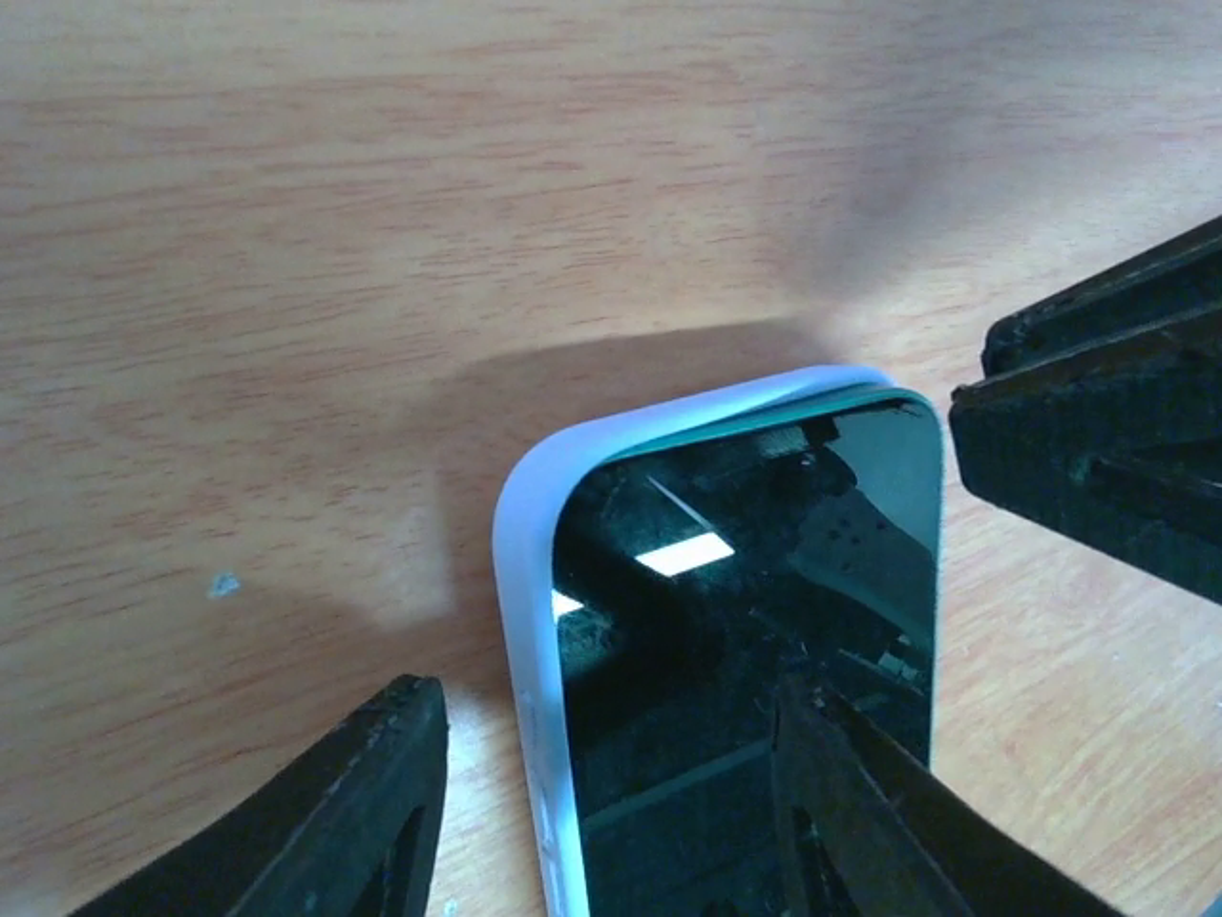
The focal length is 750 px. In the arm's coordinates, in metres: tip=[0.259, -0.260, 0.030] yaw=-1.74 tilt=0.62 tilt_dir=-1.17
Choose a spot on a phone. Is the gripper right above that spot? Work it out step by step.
Phone: pixel (707, 545)
Where the gripper would land: (588, 699)
Error right in the image ≈ 0.018 m
Error up in the image ≈ 0.019 m
Image right, in the arm's axes = (cos(yaw), sin(yaw)) = (cos(-1.74), sin(-1.74)) = (-0.168, -0.986)
Image up, in the arm's axes = (-sin(yaw), cos(yaw)) = (0.986, -0.168)
Move = error right · image right + error up · image up = 0.018 · (-0.168, -0.986) + 0.019 · (0.986, -0.168) = (0.016, -0.021) m
Target = tip + move = (0.259, -0.260) + (0.016, -0.021) = (0.275, -0.281) m
Distance to move = √(0.016² + (-0.021)²) = 0.026 m
Lined up (within 0.02 m)? 0.026 ≥ 0.02, so no
